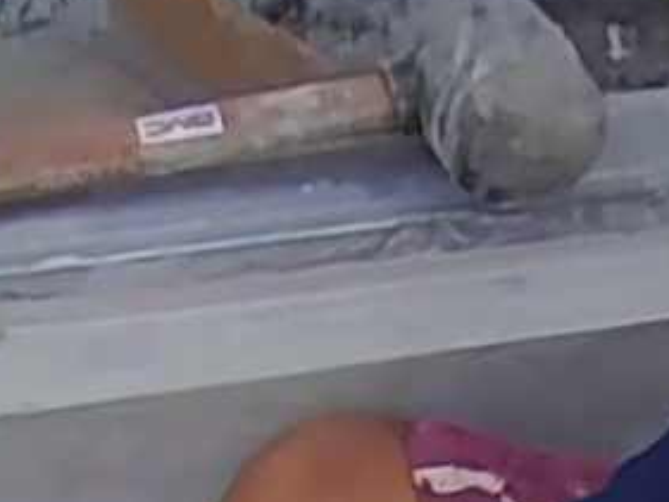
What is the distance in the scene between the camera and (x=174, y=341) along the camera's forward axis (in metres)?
0.57

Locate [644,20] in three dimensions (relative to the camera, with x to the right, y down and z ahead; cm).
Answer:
(25.1, -18.8, 135.0)

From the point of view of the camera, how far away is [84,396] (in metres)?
0.54

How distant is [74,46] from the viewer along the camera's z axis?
3.667ft

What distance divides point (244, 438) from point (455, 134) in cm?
12.5

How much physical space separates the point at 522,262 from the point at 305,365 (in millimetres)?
92

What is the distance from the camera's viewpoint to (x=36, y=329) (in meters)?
0.55

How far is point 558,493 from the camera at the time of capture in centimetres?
50.6

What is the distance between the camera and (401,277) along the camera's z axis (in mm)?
582

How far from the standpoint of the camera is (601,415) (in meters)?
0.59

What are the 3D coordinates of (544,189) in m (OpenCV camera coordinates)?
(0.072, -0.021, 0.572)

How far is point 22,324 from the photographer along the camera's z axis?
551mm

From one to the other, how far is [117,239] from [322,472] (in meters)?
0.12

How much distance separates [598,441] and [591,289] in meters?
0.06

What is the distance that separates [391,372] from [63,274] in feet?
0.38

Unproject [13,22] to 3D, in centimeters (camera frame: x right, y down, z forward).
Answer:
(-23.7, -16.8, 120.3)

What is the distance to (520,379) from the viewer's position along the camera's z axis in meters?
0.57

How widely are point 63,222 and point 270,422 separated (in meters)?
0.10
